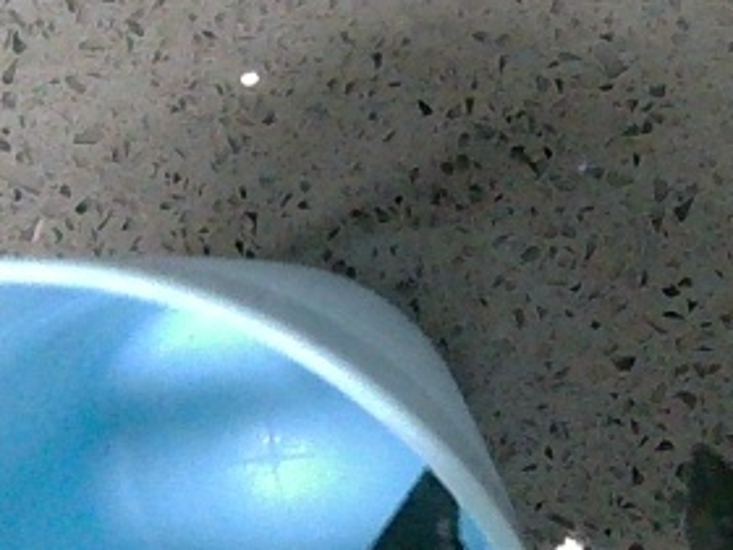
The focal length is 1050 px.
Depth of the spot at x=666, y=27 minus depth of the spot at x=420, y=491? Give it in millimetres. Leave out the unit.
45
Depth of the spot at x=51, y=72 minus depth of the spot at x=702, y=273? Give it in millimetres. Leave out the unit.
21
Quick check: how far is the spot at x=51, y=72 from the spot at x=566, y=310? Give it in millimetres. Leave out the unit.
83
Along the viewing direction, how far away is the spot at x=223, y=512? Give it in millimetres. Leave out the unit.
151
How far into the scene is the spot at x=566, y=310, counting from the camera? Give it in millimetres. Leave out the unit.
141
What distance is the spot at x=304, y=459 from the camera at? Give it in millimetres. Leave out the unit.
148
need distance the spot at x=420, y=491 to the spot at x=304, y=459
Give it in millimetres. Leave out the unit.
59
